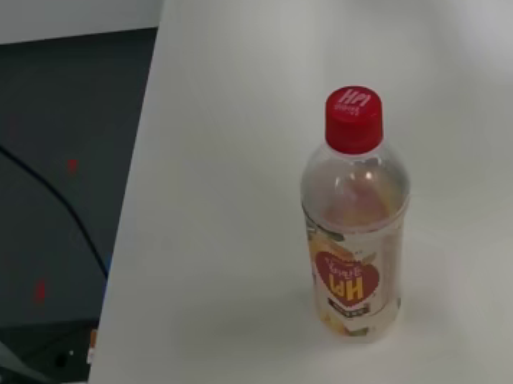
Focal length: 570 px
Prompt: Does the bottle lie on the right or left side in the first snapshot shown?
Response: right

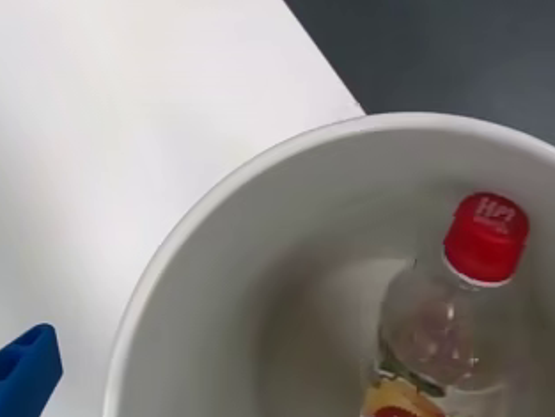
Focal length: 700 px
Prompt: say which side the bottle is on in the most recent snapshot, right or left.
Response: right

